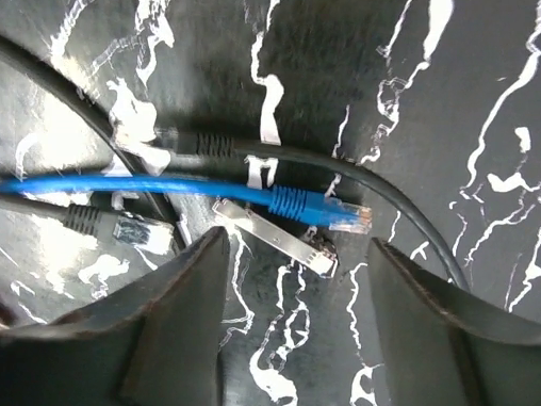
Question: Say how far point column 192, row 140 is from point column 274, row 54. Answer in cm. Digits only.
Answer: 4.7

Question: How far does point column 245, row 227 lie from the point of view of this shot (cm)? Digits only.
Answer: 17.5

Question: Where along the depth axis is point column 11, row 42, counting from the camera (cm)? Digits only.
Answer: 16.3

